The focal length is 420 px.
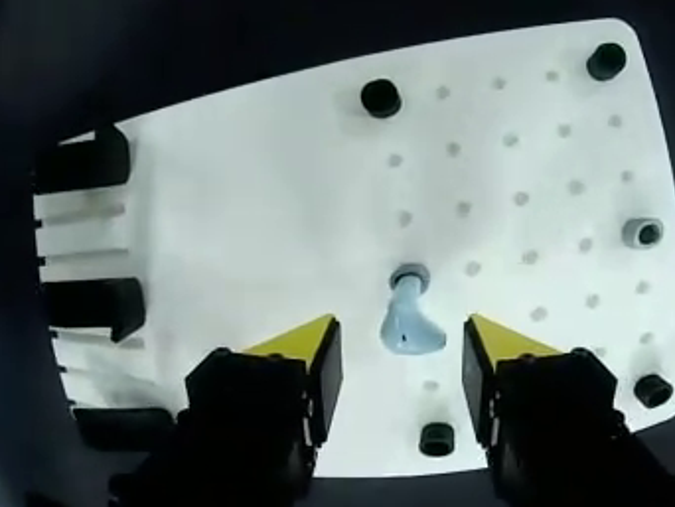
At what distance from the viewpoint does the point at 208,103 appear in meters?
0.157

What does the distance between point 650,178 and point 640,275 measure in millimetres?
35

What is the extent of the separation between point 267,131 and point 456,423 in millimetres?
128

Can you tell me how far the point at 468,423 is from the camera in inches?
5.49

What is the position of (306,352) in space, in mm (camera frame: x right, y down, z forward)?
(-7, 22, 93)

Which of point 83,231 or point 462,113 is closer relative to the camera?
point 462,113

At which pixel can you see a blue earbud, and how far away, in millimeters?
(409, 312), 112 millimeters

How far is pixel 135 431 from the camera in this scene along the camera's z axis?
162 millimetres

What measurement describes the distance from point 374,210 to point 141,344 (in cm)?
12.3

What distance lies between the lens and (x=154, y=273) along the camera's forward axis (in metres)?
0.168

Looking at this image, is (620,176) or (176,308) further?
(176,308)

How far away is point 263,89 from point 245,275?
0.231ft

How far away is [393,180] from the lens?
139 mm

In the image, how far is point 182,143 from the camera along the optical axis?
0.161 metres

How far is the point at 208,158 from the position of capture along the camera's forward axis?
158 millimetres

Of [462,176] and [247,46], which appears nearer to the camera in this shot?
[462,176]

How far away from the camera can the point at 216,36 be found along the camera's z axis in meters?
0.160

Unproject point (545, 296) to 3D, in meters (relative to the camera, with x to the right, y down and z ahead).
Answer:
(0.069, 0.017, 0.129)
